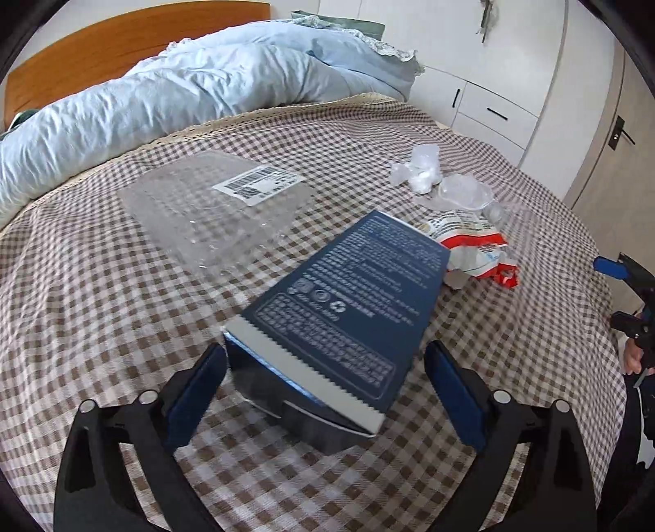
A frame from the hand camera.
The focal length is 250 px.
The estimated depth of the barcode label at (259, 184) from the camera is 15.7 centimetres.
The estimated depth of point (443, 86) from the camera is 97.0 centimetres.
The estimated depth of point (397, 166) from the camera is 28.4 centimetres.
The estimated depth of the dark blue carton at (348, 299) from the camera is 9.3 centimetres.
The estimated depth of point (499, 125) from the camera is 88.1 centimetres.
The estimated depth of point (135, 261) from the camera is 15.7 centimetres.
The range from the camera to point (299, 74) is 36.1 centimetres.
